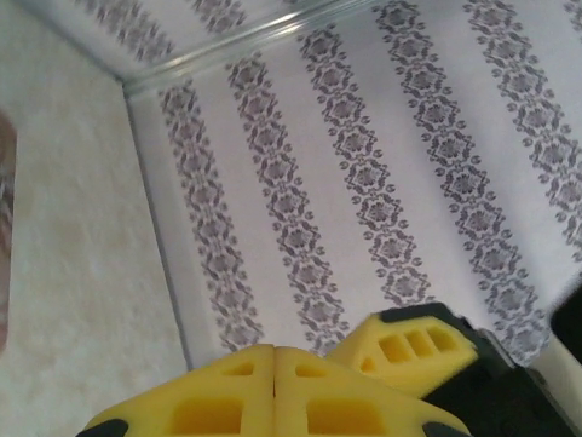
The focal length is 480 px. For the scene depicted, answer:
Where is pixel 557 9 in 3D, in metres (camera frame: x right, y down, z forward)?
(0.414, -0.326, 0.737)

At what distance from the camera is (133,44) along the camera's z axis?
29.74 inches

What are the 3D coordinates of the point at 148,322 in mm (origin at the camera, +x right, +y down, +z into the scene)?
(-189, 137, 628)

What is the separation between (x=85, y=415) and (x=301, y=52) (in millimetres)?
627

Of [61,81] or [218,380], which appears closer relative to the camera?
[218,380]

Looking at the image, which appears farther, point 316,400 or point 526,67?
point 526,67

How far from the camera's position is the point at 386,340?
0.175 meters

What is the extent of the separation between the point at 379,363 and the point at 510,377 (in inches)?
2.38

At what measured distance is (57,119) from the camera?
22.10 inches

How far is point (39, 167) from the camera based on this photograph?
0.497 meters

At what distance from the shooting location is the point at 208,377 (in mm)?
78

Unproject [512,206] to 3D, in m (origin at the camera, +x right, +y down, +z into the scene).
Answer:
(0.327, -0.019, 0.716)

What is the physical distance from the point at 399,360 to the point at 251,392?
0.355 feet

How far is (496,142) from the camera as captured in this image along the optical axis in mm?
731

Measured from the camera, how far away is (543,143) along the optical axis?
718 mm

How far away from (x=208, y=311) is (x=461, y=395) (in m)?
0.615

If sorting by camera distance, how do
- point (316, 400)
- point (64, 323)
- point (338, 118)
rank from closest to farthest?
point (316, 400)
point (64, 323)
point (338, 118)

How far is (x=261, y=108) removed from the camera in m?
0.806

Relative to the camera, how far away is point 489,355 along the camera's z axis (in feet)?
0.660

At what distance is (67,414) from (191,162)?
0.477 meters

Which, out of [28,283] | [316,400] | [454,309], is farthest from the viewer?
[454,309]

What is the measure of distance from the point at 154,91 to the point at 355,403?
0.851 metres

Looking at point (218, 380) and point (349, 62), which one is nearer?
point (218, 380)
